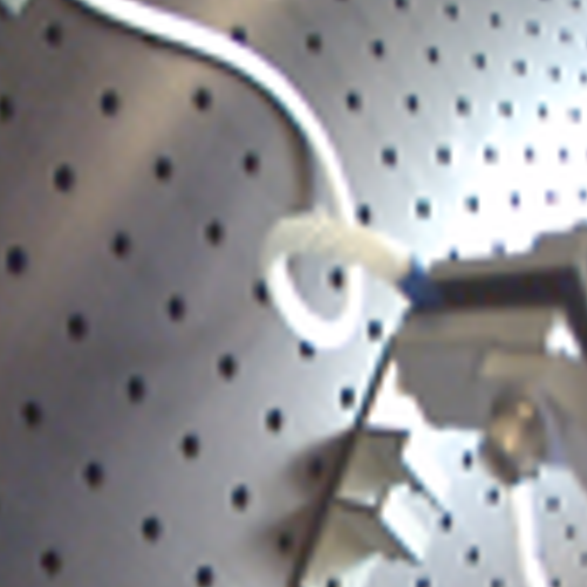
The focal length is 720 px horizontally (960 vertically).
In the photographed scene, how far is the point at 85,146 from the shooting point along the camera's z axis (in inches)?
8.53

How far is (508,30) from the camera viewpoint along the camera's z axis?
0.355 m

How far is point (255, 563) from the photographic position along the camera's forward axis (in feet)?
0.821

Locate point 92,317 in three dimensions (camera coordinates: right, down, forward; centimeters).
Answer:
(-6.2, 0.5, 21.6)

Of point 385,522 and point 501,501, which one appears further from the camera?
point 501,501

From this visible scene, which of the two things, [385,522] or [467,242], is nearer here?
[385,522]

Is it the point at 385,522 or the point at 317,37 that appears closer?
the point at 385,522

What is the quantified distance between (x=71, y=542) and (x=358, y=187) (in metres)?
0.151

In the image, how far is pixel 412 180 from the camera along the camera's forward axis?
30.5 centimetres

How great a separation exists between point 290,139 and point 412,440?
0.311ft

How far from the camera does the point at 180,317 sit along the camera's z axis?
0.786 ft

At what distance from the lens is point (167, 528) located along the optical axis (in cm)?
23.0

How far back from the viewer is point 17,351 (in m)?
0.201

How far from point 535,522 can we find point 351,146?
184 mm

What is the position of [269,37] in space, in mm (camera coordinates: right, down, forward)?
(-9, -72, 261)

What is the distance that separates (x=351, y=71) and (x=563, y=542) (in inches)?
9.07

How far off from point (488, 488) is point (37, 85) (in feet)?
0.796

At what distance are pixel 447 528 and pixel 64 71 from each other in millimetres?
219

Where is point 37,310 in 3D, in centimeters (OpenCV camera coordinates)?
(-7.6, 0.3, 20.6)

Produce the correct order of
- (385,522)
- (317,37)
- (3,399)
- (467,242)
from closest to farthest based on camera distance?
(3,399)
(385,522)
(317,37)
(467,242)

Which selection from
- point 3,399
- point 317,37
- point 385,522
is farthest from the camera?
point 317,37

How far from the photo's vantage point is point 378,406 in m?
0.283

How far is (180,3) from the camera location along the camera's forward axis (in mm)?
239
